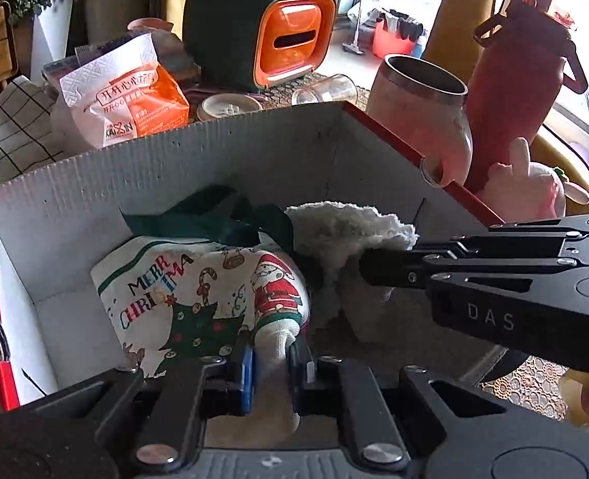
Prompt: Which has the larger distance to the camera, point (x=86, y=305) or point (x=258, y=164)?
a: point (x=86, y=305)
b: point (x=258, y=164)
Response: b

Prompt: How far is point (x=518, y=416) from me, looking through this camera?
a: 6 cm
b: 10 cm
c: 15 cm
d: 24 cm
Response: a

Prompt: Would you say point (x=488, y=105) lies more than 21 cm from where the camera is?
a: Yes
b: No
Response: a

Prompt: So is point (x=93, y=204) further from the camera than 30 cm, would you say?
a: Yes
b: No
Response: b

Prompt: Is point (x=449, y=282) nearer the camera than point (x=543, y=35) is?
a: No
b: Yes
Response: b

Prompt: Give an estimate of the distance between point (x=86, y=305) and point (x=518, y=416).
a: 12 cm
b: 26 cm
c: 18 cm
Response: b

